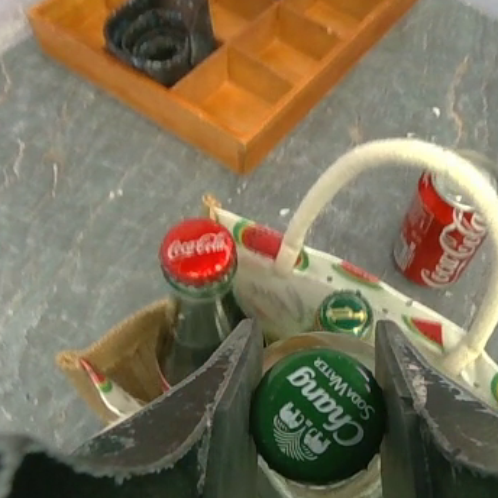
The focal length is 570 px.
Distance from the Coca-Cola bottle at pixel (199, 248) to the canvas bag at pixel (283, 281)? 0.152 m
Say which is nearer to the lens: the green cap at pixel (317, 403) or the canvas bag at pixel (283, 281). The green cap
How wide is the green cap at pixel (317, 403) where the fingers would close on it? 0.020 m
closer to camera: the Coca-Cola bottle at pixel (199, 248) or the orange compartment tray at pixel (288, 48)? The Coca-Cola bottle
